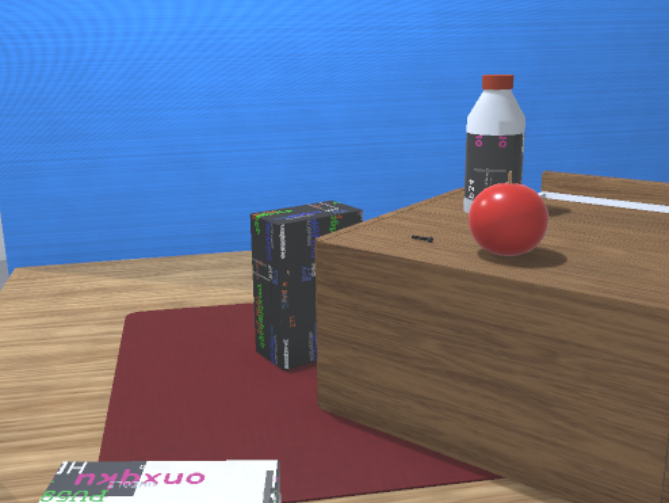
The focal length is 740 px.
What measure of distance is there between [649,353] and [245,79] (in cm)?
82.1

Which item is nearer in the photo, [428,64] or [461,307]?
[461,307]

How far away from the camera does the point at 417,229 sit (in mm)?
705

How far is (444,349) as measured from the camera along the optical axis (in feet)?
2.016

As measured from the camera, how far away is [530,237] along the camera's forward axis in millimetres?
594

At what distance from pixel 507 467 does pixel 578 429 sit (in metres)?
0.075

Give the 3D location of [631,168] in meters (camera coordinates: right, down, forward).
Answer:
(0.537, -0.150, 1.368)

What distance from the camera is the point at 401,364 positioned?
2.117 feet

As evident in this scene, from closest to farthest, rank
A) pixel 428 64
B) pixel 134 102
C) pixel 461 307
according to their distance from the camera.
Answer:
pixel 461 307
pixel 134 102
pixel 428 64

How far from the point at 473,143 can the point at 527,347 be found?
0.250m

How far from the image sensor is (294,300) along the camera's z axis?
30.91 inches

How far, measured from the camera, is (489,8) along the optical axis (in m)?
1.229

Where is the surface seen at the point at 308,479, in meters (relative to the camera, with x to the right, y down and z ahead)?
(-0.022, 0.185, 0.605)

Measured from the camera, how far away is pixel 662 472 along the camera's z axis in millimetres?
528

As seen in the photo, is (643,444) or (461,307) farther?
(461,307)

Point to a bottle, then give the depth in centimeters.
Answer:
(493, 138), 72.8 centimeters

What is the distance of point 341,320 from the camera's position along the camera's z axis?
2.215ft

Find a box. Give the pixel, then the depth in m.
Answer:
(290, 277), 0.775 m

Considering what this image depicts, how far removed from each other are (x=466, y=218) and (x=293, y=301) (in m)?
0.199
